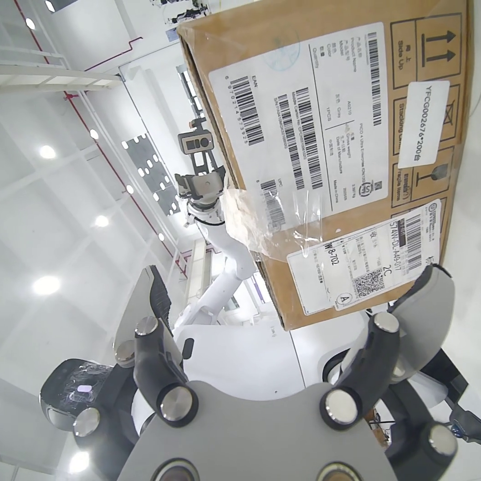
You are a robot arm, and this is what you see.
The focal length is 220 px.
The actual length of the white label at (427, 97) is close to 5.2 centimetres.
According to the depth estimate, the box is 11.7 centimetres from the camera.
